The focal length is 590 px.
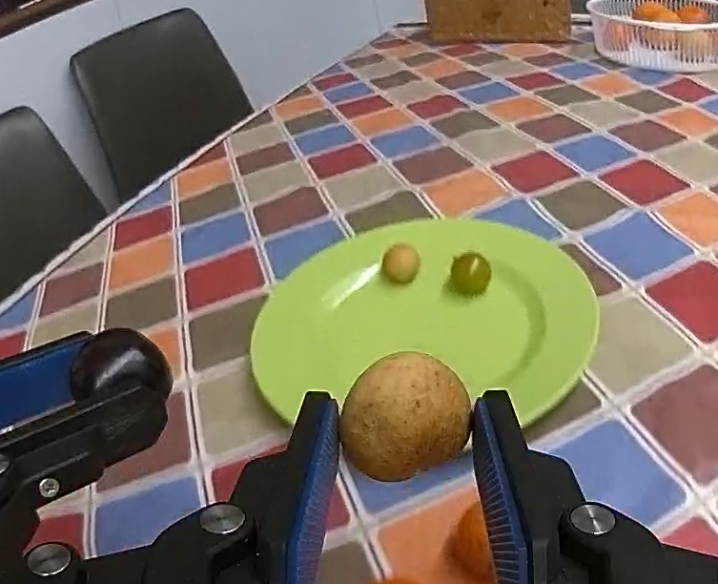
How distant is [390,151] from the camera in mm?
627

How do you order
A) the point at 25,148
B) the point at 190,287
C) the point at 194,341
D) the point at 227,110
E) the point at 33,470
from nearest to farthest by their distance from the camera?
the point at 33,470
the point at 194,341
the point at 190,287
the point at 25,148
the point at 227,110

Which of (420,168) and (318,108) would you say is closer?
(420,168)

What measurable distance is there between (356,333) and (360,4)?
1815 millimetres

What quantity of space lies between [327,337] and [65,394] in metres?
0.243

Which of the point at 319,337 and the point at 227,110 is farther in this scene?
the point at 227,110

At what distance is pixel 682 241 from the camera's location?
0.404m

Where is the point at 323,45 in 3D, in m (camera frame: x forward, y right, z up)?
(1.744, -0.121, 0.774)

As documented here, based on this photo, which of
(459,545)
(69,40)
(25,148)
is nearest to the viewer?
(459,545)

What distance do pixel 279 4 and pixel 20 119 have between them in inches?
36.51

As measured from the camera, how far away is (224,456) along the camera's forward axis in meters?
0.329

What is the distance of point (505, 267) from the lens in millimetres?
403

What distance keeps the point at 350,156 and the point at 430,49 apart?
44.5 centimetres

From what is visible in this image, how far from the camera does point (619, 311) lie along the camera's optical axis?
1.179 ft

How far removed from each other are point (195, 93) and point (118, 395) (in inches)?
46.75

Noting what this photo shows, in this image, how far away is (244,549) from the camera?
0.256 ft

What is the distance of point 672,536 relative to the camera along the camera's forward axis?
0.231 metres

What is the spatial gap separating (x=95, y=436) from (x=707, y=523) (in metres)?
0.261

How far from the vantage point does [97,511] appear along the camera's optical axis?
307mm

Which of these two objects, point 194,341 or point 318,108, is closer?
point 194,341

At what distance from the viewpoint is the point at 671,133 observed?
0.551m

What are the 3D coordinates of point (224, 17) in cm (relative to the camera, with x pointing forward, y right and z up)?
(135.7, -35.4, 68.9)

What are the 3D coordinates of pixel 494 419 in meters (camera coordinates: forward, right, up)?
(0.106, 0.025, -0.024)
